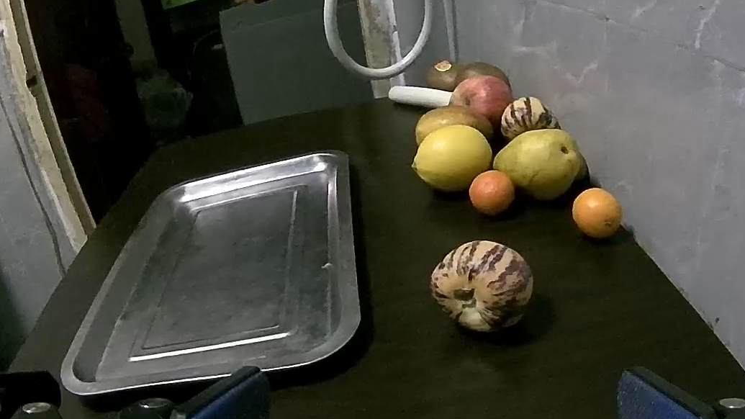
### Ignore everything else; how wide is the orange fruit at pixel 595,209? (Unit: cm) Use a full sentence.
The real-world width of the orange fruit at pixel 595,209 is close to 3.6 cm.

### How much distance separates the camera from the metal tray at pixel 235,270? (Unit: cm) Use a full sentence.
From the lens, the metal tray at pixel 235,270 is about 38.8 cm away.

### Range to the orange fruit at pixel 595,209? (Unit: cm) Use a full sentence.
Measured from the camera, the orange fruit at pixel 595,209 is 35.3 cm away.

